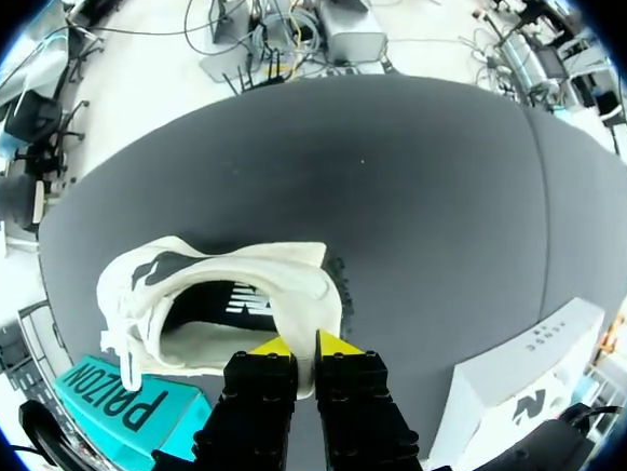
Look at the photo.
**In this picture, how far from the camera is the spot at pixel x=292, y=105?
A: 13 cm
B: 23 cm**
B: 23 cm

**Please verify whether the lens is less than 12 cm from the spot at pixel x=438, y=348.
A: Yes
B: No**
B: No

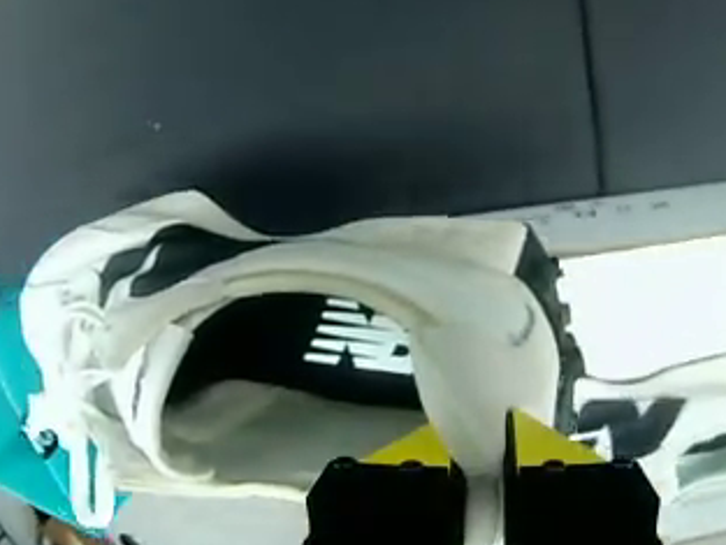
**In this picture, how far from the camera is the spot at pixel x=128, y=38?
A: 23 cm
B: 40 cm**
B: 40 cm

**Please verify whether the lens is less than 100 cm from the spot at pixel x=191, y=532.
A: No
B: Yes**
A: No

